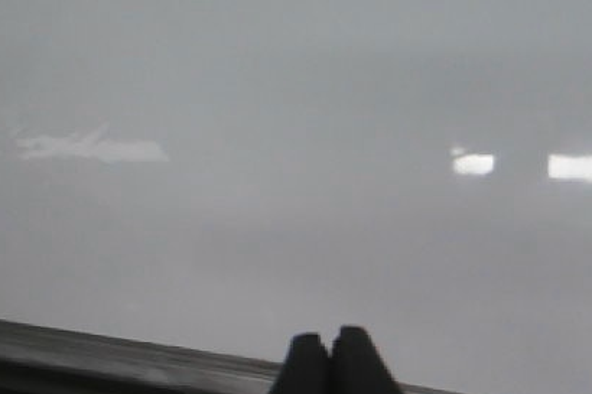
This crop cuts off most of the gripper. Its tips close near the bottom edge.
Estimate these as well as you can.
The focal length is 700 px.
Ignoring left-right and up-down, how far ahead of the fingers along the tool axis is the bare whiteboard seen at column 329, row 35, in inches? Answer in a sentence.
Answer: The bare whiteboard seen at column 329, row 35 lies ahead of the gripper tips, along the gripper axis, by 7.9 inches.
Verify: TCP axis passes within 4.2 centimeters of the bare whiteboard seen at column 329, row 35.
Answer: Yep
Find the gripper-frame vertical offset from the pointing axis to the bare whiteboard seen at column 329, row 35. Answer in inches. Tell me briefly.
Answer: The gripper should go 1.1 inches up.
